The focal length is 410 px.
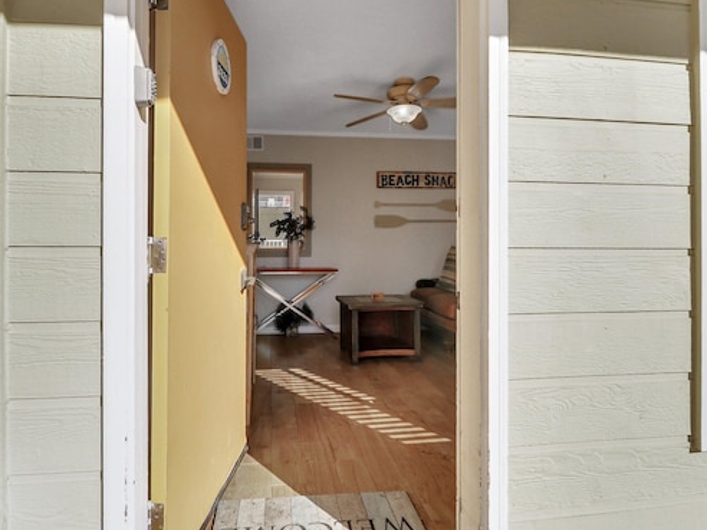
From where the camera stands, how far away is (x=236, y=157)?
1868mm

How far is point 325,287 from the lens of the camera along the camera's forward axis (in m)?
5.24

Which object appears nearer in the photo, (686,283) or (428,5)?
(686,283)

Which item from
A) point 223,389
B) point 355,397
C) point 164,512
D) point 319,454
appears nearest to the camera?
point 164,512

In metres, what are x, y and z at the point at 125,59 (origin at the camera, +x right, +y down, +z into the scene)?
(-0.54, -0.49, 0.93)

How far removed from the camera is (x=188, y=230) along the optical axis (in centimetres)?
129

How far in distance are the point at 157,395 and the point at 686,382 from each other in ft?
4.73

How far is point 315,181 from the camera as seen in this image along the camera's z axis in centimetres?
516

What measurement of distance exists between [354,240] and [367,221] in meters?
0.30

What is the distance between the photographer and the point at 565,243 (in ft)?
3.61

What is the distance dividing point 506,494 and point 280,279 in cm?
428

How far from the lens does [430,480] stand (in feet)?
6.20

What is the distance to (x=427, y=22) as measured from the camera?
253 centimetres

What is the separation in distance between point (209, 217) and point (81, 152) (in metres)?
0.59

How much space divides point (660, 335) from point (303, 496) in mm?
1440

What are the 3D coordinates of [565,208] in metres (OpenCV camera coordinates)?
(0.55, -0.15, 1.10)

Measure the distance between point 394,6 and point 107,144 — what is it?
201 centimetres

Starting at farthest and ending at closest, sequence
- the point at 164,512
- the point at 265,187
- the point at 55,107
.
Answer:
the point at 265,187 > the point at 164,512 > the point at 55,107

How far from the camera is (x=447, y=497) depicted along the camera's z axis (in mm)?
1767

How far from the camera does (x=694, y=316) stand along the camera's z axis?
1.15 meters

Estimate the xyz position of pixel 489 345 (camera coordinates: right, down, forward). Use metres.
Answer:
(0.34, 0.20, 1.05)

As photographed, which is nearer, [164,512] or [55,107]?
[55,107]

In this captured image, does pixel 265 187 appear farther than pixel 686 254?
Yes
